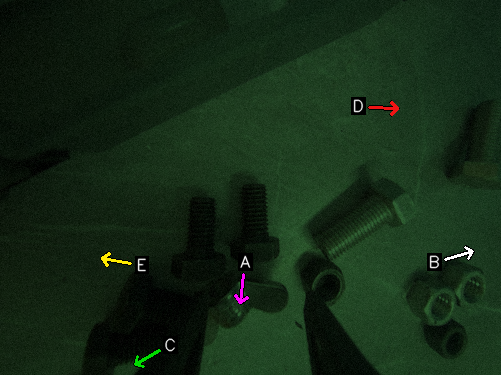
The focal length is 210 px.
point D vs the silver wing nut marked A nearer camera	the silver wing nut marked A
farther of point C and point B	point B
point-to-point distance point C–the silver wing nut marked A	64 mm
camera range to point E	104 mm
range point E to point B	233 mm
